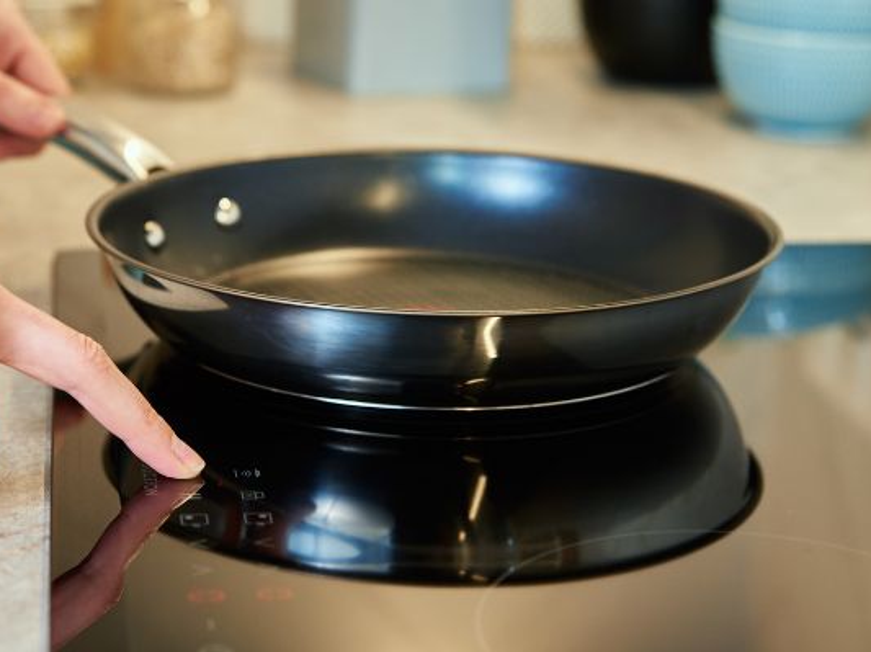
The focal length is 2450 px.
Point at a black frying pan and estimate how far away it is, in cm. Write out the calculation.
Location: (424, 272)
Opposite edges: (95, 242), (752, 286)
Apparent size = √((752 - 95)² + (286 - 242)²) = 658 px
Real size ≈ 29.4 cm
Distance = focal length × real size / apparent size = 2450 × 29.4 / 658 = 109.5 cm
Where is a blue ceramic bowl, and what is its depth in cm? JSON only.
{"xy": [806, 75], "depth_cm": 141.6}
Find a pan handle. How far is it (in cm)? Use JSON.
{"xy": [79, 139], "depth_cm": 113.0}
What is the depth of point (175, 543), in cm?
86.1
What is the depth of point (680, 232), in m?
1.088
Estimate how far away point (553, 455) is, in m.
0.932
